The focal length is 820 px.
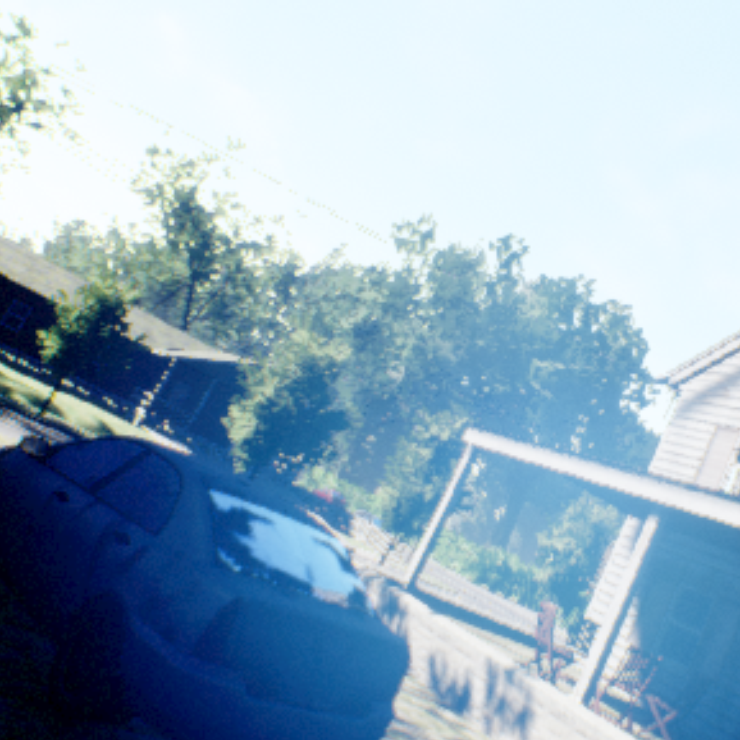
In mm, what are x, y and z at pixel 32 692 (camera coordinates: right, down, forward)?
(-2002, 1998, 5627)

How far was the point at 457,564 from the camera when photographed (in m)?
67.2

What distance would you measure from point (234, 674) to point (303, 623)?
0.48m

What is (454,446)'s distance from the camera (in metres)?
30.9

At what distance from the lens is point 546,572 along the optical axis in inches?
1334

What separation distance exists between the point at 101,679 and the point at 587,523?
3208cm

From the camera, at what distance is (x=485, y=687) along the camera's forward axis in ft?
33.4

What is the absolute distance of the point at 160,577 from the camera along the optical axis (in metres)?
5.40

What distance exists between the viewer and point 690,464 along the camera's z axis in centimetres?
1726

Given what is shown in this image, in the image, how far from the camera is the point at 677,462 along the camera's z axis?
57.8 feet

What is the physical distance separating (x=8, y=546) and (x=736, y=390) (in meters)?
14.9

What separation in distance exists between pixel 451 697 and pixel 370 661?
559 centimetres

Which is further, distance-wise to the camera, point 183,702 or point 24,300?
point 24,300

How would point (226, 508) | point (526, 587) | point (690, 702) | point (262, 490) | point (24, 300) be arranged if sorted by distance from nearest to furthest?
1. point (226, 508)
2. point (262, 490)
3. point (690, 702)
4. point (24, 300)
5. point (526, 587)

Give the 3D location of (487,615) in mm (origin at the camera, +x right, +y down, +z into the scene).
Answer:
(2435, 4970, 16369)

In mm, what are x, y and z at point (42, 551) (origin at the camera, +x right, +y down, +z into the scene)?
(-2251, 1309, 6520)

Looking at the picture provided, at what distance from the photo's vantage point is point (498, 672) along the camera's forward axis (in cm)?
1013

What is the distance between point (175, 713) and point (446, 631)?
6905 millimetres

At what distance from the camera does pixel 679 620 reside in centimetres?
1564

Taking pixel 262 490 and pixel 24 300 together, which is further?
pixel 24 300

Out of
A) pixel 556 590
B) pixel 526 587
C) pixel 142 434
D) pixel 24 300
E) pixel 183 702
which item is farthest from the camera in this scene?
pixel 526 587

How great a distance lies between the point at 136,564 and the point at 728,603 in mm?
12921

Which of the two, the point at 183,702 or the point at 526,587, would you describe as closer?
the point at 183,702
